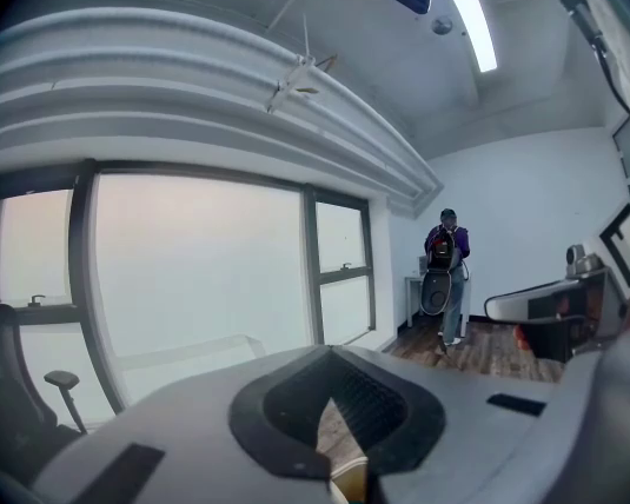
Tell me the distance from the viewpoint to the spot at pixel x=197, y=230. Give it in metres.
1.107 metres

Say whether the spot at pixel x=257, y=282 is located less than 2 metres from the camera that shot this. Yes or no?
yes

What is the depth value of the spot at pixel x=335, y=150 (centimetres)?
145.2 centimetres

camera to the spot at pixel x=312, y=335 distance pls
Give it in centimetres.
157.3 centimetres

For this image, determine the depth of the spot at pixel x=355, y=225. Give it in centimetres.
209.8 centimetres

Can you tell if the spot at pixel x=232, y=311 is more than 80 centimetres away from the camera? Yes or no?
yes

